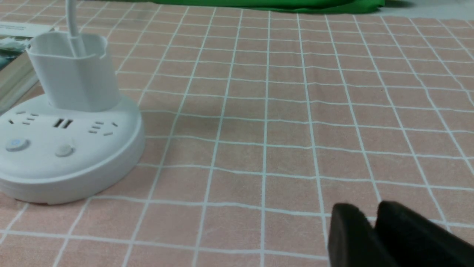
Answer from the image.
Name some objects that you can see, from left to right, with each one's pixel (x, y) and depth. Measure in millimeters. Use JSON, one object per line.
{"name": "book", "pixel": [17, 75], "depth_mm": 389}
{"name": "white round plastic device", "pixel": [49, 154], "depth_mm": 276}

